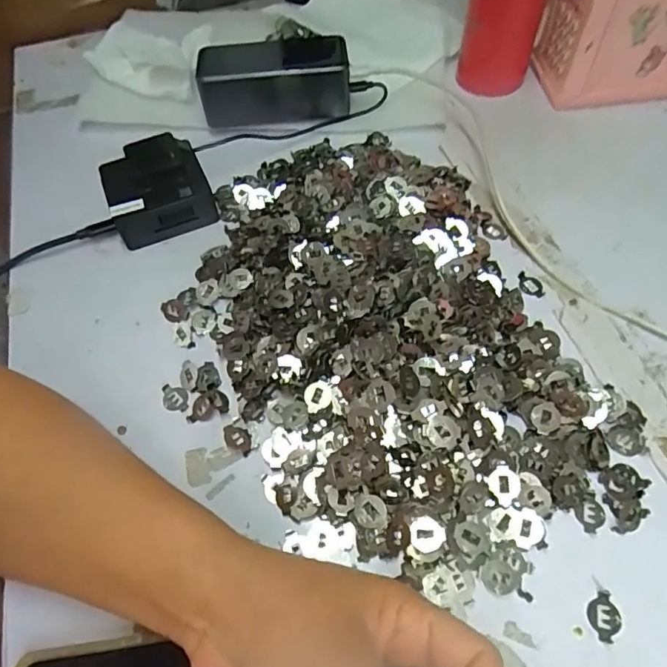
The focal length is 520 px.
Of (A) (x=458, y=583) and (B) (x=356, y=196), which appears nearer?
(A) (x=458, y=583)

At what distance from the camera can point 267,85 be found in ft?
1.443

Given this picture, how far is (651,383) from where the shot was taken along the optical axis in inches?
13.18

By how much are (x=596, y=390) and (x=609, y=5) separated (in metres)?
0.310

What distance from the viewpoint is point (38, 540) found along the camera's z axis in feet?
0.789

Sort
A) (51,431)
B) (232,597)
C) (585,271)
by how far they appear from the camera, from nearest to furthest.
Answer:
(232,597) → (51,431) → (585,271)

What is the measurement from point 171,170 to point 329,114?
158 mm

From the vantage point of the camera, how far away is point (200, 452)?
1.042 feet

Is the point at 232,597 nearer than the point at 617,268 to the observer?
Yes

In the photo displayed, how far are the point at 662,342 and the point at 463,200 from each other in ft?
0.577

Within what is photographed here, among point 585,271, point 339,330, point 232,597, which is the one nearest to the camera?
point 232,597

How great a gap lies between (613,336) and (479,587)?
192mm

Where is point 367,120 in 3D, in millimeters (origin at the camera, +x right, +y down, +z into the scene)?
(31, -197, 479)

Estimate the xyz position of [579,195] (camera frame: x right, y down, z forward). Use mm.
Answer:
(203, -114, 432)

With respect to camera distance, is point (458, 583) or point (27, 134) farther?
point (27, 134)

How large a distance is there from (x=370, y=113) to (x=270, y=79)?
99mm

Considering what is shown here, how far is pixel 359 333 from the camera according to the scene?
0.334m

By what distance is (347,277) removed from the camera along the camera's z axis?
34.9cm

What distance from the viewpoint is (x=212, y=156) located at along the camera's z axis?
0.444m

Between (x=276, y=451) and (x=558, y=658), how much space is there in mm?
179

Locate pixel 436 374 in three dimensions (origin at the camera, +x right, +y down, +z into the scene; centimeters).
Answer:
(6.0, 2.5, 30.9)

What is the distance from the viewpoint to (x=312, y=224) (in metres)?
0.387

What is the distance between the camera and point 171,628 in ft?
0.727
